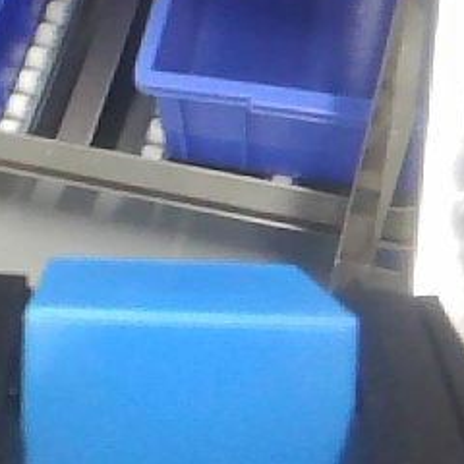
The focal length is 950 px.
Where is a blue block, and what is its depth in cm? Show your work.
Position in the image: (188, 387)
Endpoints: (26, 449), (339, 454)
Apparent size = √((339 - 26)² + (454 - 449)²) = 313 px
Actual size ≈ 3.1 cm
Depth = focal length · actual size / apparent size = 950 · 3.1 / 313 = 9.4 cm
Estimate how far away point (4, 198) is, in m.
1.010
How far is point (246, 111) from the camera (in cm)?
84.8
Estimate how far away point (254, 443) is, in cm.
9.4
